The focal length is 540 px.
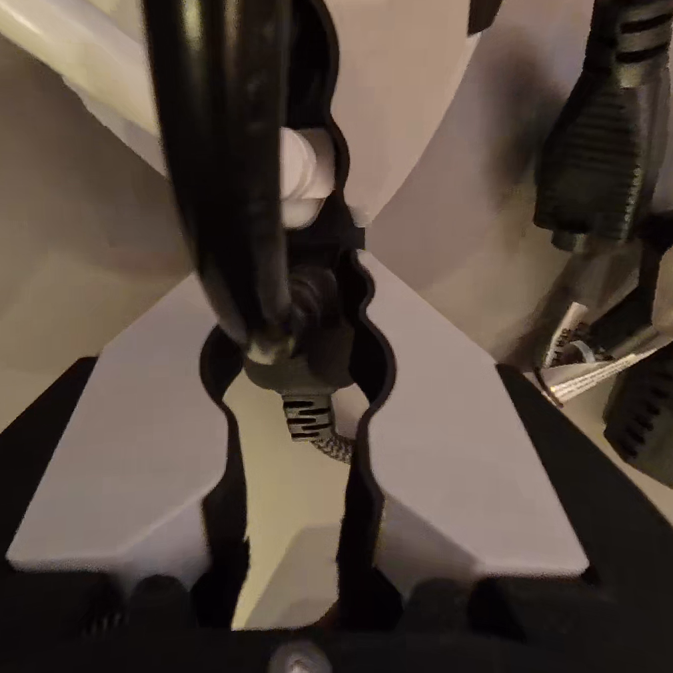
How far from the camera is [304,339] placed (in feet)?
0.41

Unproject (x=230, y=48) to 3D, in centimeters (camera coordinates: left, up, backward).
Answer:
(0.8, 2.2, -3.9)

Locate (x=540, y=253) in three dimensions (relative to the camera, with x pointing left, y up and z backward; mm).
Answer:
(-68, 29, -185)

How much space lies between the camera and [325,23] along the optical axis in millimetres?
82

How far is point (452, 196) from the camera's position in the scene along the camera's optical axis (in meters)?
0.18

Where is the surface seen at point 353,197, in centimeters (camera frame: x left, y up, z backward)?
(-0.3, 3.1, -11.6)

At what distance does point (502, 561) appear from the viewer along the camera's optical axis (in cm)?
6.7

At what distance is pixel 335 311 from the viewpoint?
12.7cm

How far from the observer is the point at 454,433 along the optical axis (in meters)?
0.08

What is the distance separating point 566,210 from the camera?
0.16 m

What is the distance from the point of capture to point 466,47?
87 millimetres

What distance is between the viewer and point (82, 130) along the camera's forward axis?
16.0 cm
